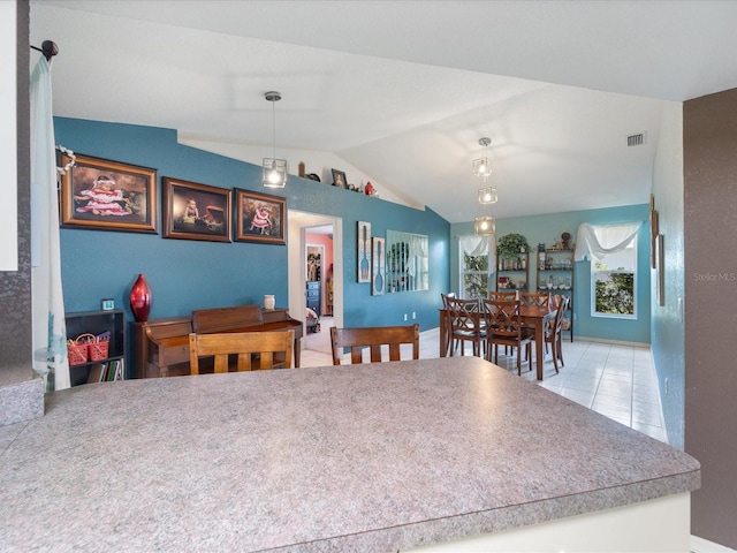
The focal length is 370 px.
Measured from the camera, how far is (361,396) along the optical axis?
1.17 m

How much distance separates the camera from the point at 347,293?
532 centimetres

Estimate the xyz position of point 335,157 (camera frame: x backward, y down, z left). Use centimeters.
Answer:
(-532, -173, 48)

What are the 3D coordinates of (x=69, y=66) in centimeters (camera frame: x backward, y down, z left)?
(-210, -120, 171)

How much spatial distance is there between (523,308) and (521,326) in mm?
541

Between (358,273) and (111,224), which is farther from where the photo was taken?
(358,273)

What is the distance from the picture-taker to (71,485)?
681mm

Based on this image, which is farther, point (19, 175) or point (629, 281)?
point (629, 281)

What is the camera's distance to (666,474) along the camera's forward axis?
2.42 ft

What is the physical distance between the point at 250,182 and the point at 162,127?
1.01m

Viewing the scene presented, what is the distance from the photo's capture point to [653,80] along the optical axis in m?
1.61

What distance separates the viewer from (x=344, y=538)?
0.57m

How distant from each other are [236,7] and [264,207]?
3.02 meters

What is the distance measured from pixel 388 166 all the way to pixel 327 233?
435 centimetres

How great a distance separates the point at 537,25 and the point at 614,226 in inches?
233

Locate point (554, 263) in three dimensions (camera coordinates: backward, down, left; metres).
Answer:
(-6.64, -0.24, -3.36)

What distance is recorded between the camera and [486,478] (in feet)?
2.34

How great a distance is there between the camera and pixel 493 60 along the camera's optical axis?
153 centimetres

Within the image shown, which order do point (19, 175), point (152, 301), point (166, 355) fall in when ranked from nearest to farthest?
point (19, 175)
point (166, 355)
point (152, 301)

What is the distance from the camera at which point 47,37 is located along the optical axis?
1840 millimetres

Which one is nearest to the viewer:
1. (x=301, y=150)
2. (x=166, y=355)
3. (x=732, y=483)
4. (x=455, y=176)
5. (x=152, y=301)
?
(x=732, y=483)

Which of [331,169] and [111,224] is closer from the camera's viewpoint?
[111,224]

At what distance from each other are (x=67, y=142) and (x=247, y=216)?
1602mm
